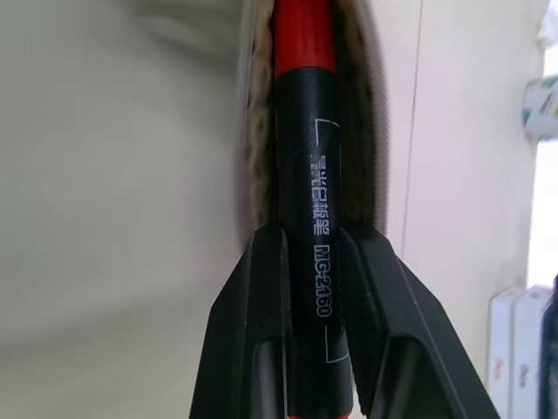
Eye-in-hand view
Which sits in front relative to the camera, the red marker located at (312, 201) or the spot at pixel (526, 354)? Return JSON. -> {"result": "red marker located at (312, 201)"}
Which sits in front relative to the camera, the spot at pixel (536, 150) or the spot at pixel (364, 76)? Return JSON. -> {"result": "spot at pixel (364, 76)"}
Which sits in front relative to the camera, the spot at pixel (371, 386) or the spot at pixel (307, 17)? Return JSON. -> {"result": "spot at pixel (371, 386)"}
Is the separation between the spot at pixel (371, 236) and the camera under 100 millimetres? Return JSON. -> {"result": true}
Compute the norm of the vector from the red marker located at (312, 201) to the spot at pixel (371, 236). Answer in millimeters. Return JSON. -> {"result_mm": 17}
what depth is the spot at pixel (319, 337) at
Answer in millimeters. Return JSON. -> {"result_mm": 85}
